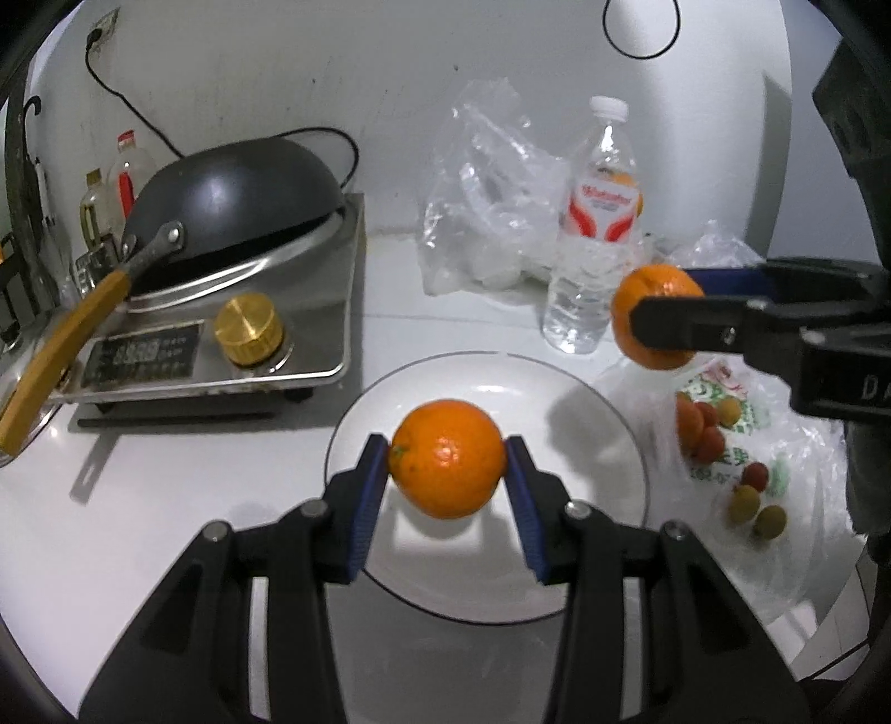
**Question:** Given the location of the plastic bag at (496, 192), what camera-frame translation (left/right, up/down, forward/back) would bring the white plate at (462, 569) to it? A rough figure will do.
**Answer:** right: 4 centimetres / up: 26 centimetres / forward: 15 centimetres

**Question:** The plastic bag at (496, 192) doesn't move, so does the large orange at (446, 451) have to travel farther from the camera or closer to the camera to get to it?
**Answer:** farther

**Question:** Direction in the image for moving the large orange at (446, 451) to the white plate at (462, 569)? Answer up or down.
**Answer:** down

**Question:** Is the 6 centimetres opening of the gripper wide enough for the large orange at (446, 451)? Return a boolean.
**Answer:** true

